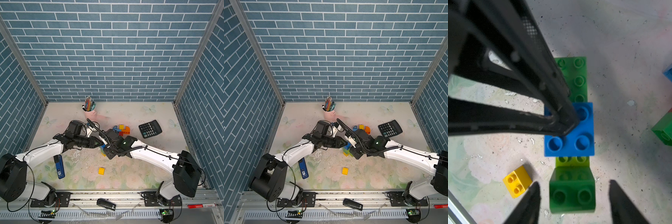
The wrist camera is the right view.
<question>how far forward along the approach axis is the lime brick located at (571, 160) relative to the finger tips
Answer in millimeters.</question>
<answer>around 15mm</answer>
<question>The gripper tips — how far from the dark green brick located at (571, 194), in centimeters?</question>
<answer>around 1.4cm</answer>
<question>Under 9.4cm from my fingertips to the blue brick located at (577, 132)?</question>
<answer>yes</answer>
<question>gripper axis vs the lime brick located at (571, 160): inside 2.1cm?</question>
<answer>yes</answer>
